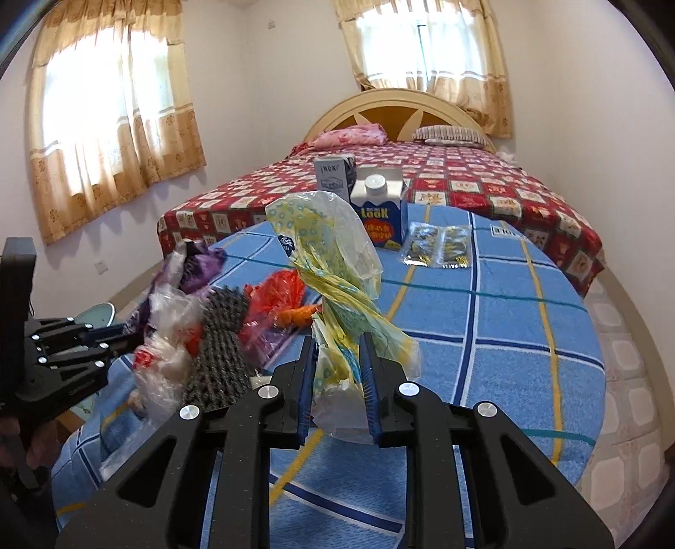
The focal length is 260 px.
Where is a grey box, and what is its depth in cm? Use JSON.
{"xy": [333, 175], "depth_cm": 36.6}
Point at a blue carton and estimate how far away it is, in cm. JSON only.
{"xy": [382, 211], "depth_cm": 34.9}
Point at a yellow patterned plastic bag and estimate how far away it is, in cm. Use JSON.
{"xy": [333, 249], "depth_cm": 14.6}
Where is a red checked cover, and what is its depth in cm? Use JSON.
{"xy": [485, 182], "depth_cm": 63.1}
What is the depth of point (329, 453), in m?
0.135
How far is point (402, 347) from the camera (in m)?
0.127
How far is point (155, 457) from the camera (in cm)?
4.3
